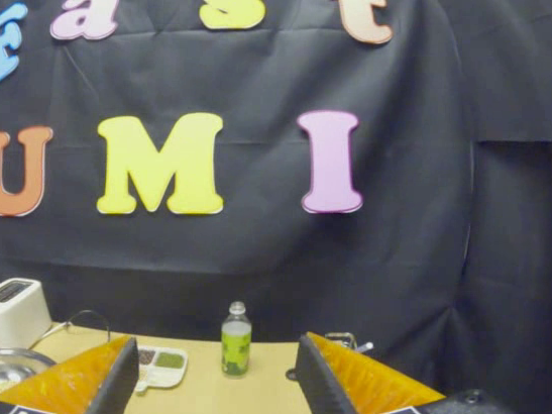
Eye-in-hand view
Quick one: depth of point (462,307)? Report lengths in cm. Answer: 84.3 cm
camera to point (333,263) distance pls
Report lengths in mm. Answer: 880 mm
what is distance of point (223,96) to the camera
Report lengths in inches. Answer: 32.6 in
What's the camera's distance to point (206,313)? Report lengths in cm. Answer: 86.6 cm
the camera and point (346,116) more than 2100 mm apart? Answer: no
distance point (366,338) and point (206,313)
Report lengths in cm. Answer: 50.5 cm
